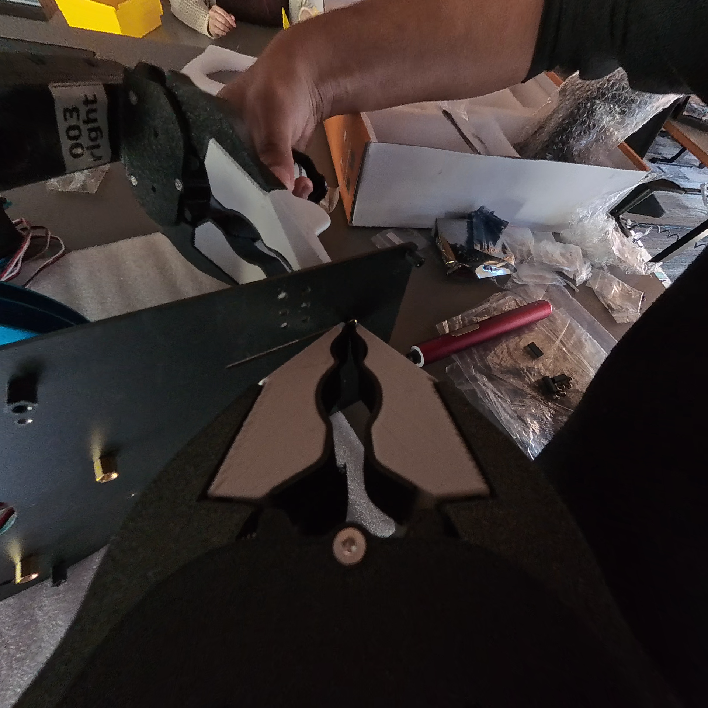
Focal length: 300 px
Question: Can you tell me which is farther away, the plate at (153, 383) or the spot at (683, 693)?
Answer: the spot at (683, 693)

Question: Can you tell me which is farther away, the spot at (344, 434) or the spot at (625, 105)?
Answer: the spot at (625, 105)

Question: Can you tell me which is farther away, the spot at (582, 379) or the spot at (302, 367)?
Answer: the spot at (582, 379)

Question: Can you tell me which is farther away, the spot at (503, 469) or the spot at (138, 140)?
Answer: the spot at (138, 140)

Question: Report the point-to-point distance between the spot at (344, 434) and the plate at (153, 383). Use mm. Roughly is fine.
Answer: 136 mm

